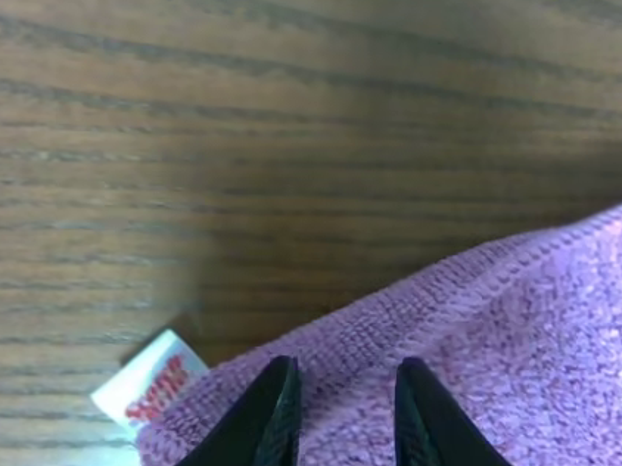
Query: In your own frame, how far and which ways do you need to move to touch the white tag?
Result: Left by 1.8 in; down by 0.5 in; forward by 0.4 in
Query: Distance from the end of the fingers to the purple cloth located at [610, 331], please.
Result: 2.9 in
